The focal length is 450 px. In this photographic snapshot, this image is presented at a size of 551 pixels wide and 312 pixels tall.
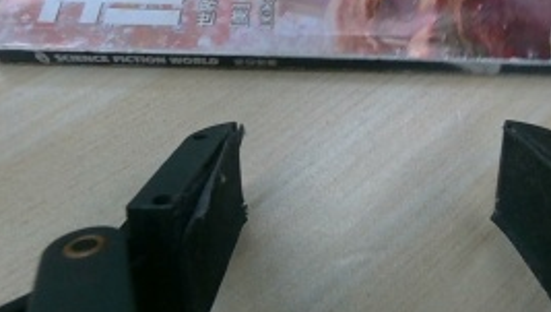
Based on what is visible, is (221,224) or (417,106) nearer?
(221,224)

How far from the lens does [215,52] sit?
0.435ft

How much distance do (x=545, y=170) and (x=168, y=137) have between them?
94mm

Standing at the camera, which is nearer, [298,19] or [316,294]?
[316,294]

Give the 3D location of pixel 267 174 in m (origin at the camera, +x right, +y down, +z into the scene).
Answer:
(-0.002, 0.005, 0.120)

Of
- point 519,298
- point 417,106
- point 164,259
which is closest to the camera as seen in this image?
point 164,259

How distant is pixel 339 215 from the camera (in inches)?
4.48

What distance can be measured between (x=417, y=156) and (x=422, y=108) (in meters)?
0.015

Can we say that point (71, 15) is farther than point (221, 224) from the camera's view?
Yes

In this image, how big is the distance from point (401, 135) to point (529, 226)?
47mm

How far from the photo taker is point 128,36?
141mm

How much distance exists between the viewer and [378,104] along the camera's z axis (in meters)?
0.126

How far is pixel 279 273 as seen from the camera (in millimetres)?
110

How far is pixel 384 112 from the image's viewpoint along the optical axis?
0.407 feet

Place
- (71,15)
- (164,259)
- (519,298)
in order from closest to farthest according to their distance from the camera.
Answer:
(164,259)
(519,298)
(71,15)

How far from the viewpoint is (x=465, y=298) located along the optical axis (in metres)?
0.103

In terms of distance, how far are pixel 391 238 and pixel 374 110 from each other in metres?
0.037

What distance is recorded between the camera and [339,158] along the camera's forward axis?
12.0cm

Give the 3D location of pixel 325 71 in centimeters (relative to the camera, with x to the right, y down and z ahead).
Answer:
(1.5, -2.5, 13.2)

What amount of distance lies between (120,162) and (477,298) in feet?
0.316

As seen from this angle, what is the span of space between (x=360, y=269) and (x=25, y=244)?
0.081 m

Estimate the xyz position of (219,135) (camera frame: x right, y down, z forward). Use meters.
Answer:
(-0.011, -0.004, 0.090)

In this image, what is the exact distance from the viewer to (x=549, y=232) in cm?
7.4
